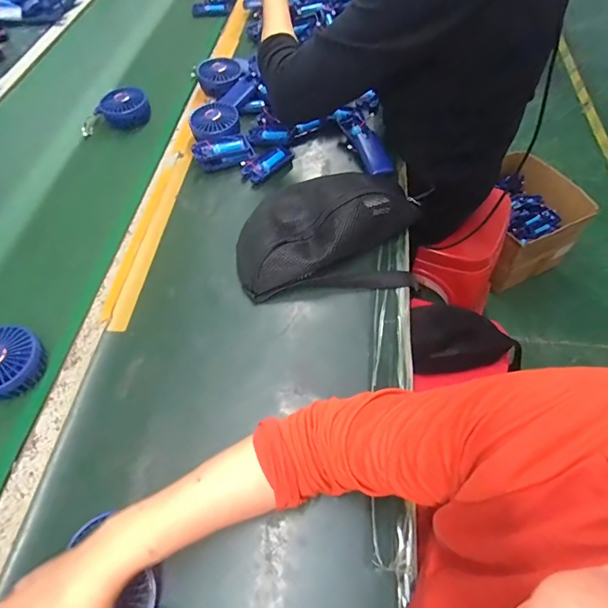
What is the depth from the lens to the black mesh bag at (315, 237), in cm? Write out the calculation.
Edges: (238, 238), (416, 219)
Physical size across the line of sight ≈ 25.8 cm
Size in pixels = √((416 − 238)² + (238 − 219)²) = 179 px
Focal length ≈ 400 px
Depth = focal length × physical size / size in pixels = 400 × 25.8 / 179 = 57.7 cm
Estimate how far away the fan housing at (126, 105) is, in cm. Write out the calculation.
Edges: (94, 110), (151, 110)
Physical size across the line of sight ≈ 10.6 cm
Size in pixels = 151 − 94 = 57 px
Depth = focal length × physical size / size in pixels = 400 × 10.6 / 57 = 74.4 cm
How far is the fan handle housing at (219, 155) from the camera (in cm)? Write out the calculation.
Edges: (194, 159), (252, 147)
Physical size across the line of sight ≈ 10.2 cm
Size in pixels = √((252 − 194)² + (159 − 147)²) = 59 px
Depth = focal length × physical size / size in pixels = 400 × 10.2 / 59 = 69.2 cm
